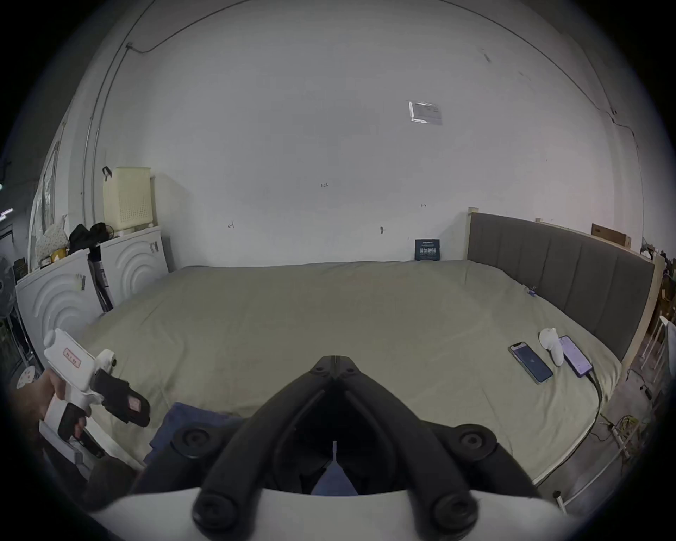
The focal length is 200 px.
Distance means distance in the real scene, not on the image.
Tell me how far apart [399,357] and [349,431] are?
393 millimetres

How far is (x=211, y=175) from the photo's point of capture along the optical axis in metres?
1.075

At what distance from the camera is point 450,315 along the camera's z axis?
549mm

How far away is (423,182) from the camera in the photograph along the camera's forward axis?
109.4cm

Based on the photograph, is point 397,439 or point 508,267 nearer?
point 397,439

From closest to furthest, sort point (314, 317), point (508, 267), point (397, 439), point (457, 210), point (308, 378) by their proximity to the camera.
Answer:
1. point (397, 439)
2. point (308, 378)
3. point (314, 317)
4. point (508, 267)
5. point (457, 210)

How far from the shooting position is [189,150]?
39.41 inches

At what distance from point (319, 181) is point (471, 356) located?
3.662ft

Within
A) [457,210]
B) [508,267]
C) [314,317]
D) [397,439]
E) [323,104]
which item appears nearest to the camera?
[397,439]

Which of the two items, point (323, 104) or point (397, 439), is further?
point (323, 104)

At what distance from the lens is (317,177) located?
1098mm

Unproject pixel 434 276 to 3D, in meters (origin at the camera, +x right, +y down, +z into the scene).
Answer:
(0.452, 0.027, 0.869)

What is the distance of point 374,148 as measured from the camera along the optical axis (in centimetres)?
103.7

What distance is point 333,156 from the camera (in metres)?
1.057

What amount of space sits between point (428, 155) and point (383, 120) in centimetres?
34.7

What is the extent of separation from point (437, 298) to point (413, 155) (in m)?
0.900

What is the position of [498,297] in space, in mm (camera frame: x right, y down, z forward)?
(595, 99, 586)

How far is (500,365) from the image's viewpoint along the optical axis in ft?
1.089

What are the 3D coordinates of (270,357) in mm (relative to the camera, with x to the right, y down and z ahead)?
(-160, 203, 426)

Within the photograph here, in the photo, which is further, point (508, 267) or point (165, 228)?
point (165, 228)

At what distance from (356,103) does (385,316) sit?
1213 millimetres

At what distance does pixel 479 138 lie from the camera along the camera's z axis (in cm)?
96.8

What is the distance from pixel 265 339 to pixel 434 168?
1286mm
